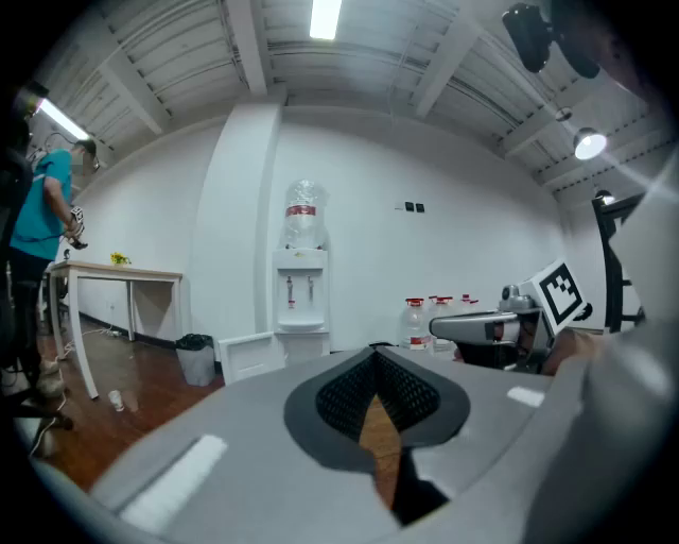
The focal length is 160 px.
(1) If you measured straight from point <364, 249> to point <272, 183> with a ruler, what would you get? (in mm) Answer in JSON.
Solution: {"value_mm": 1048}
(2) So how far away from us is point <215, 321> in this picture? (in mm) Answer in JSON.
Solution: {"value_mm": 896}
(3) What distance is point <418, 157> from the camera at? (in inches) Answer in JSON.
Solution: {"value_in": 60.3}
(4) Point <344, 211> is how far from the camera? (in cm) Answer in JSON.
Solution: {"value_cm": 136.2}
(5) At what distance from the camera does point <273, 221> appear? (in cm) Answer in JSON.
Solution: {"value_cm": 127.2}
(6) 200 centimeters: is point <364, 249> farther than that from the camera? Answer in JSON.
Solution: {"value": false}
